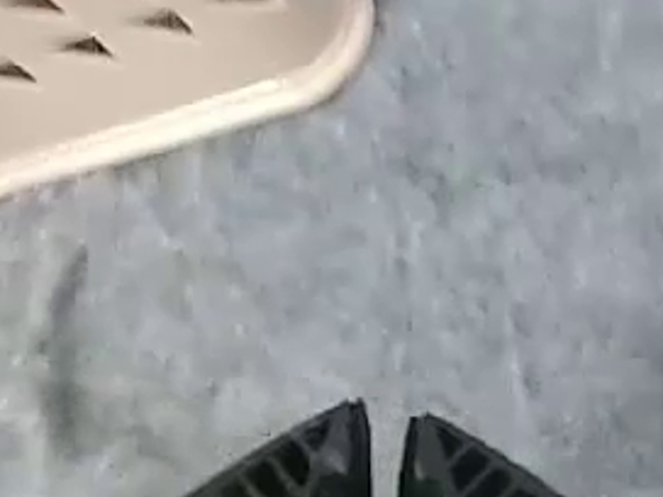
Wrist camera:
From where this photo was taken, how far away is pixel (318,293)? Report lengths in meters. 0.202 metres
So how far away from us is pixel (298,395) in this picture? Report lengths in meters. 0.197 metres
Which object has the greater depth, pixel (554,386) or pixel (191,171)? pixel (191,171)
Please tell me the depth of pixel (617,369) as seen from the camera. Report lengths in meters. 0.177 metres
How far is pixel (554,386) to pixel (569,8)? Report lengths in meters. 0.072 metres
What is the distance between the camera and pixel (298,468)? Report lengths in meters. 0.123 metres
